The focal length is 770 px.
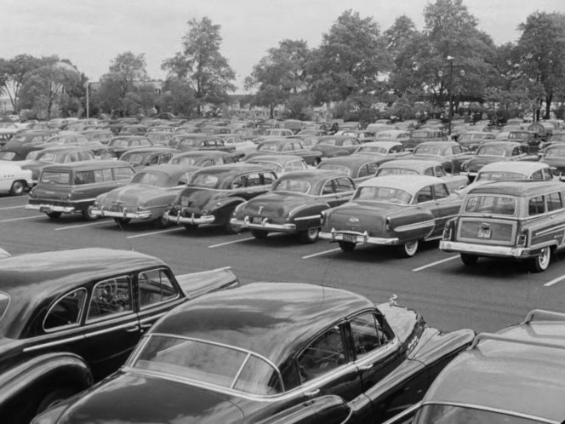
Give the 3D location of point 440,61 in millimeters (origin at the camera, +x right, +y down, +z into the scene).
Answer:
(13359, -12711, 65062)

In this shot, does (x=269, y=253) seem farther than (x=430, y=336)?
Yes

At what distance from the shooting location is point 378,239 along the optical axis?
14406 mm

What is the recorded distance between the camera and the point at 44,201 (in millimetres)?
19672

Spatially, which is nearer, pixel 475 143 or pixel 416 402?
pixel 416 402

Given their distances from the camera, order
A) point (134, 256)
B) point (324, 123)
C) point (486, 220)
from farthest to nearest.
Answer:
point (324, 123), point (486, 220), point (134, 256)

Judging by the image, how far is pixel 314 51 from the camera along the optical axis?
7188 centimetres

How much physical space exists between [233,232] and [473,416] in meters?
14.1

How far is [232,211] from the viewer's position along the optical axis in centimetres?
1803

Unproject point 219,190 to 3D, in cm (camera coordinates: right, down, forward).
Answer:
(-150, -51, 1819)

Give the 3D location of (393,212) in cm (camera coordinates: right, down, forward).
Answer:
(213, 1, 1474)

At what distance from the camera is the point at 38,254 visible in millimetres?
7887

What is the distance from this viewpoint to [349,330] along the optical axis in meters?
5.93

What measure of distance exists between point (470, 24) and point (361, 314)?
66526 mm

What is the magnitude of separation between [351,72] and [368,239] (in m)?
53.9

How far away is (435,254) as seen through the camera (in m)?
15.6

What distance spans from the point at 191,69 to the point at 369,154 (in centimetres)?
4593

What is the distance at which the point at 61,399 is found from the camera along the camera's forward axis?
635cm

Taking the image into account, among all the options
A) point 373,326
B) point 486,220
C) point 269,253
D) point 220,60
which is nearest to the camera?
point 373,326

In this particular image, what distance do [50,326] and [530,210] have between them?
9.39 m

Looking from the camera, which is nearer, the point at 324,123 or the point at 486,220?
the point at 486,220

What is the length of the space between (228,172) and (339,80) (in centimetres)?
4880

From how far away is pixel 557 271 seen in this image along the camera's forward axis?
13.8 meters
